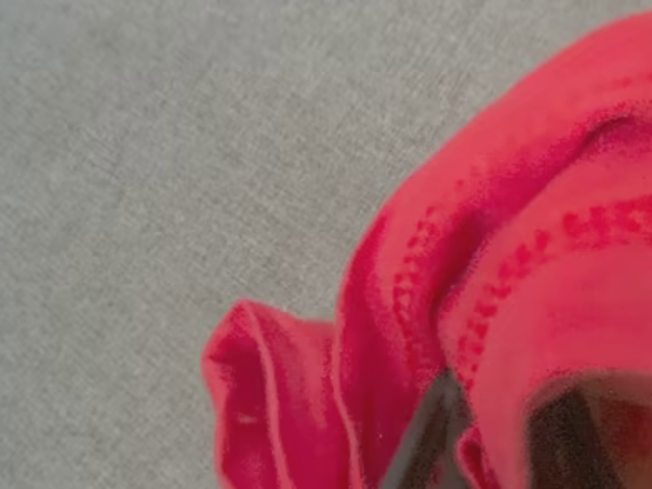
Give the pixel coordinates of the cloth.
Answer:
(594, 261)

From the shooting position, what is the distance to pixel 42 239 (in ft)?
0.84

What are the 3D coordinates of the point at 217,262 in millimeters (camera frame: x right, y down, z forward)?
(-27, 5, 223)

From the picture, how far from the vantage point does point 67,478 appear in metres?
0.23

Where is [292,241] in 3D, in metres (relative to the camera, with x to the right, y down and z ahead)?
(-0.008, -0.001, 0.214)

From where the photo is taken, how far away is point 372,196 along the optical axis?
8.10 inches

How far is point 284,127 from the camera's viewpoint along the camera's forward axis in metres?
0.23

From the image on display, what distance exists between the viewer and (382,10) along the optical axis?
22.4 centimetres

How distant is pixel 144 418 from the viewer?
8.70 inches

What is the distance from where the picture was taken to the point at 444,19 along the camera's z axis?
213mm

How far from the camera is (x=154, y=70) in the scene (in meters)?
0.26
